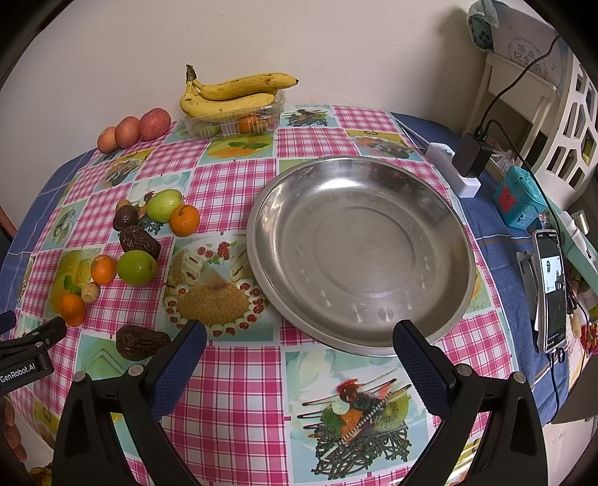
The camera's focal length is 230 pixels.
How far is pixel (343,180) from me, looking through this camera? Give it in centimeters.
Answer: 27.5
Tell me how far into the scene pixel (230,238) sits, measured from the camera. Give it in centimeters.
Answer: 24.0
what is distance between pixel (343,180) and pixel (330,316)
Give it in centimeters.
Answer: 17.1
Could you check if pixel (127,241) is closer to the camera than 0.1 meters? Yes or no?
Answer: No
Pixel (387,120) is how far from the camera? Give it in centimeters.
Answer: 40.9
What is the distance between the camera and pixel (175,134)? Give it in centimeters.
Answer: 39.7
